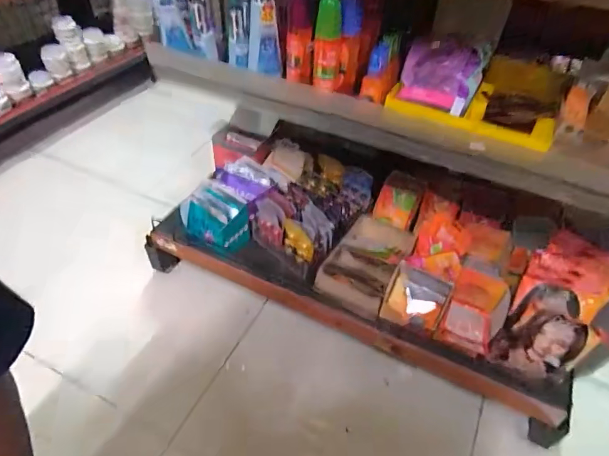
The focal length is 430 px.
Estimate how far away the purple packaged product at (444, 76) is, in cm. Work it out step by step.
Opposite edges: (405, 58), (480, 82)
Physical size ~ 11.4 cm
Apparent size = sqrt((480 - 405)**2 + (82 - 58)**2) = 79 px
Depth = focal length * physical size / apparent size = 430 * 11.4 / 79 = 62.1 cm
